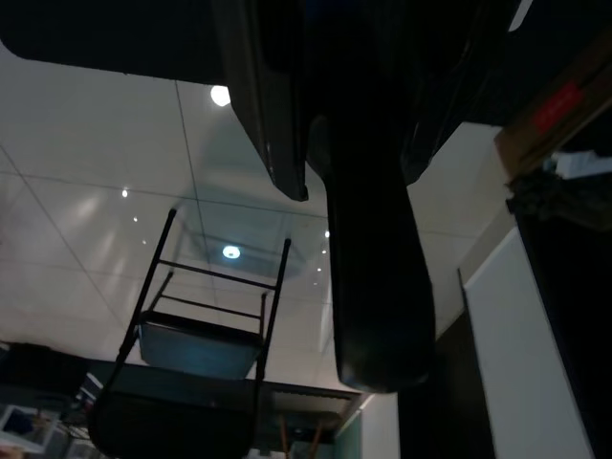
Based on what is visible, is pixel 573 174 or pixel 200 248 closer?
pixel 573 174

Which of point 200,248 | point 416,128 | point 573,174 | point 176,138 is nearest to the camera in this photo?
point 416,128

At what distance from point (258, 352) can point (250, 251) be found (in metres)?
0.33

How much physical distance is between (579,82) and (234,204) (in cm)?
78.4

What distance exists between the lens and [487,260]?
1033mm

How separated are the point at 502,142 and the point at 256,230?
668 millimetres

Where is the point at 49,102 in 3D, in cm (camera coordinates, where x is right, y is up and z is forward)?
(-56.9, 29.2, 83.5)

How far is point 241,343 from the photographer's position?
38.22 inches

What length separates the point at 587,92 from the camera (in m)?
0.62

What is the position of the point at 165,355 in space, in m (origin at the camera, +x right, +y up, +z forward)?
(-0.395, -0.331, 1.060)

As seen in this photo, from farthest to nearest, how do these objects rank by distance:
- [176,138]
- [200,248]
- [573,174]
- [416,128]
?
[200,248] > [176,138] > [573,174] > [416,128]

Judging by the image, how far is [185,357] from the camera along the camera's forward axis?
3.455 ft

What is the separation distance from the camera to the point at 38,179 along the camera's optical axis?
3.359ft

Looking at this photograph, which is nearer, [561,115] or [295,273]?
[561,115]

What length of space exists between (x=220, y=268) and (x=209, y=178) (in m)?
0.41

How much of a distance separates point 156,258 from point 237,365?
370mm

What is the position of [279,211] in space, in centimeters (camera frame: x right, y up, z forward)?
(-7.9, 6.6, 105.2)

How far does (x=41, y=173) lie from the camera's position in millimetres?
1007

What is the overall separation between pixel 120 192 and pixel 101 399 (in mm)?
522

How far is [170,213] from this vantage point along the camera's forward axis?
1.07 meters

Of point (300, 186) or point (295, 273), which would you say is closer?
point (300, 186)

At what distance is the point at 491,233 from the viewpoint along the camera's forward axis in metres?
1.02

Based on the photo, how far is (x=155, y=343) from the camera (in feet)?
3.28
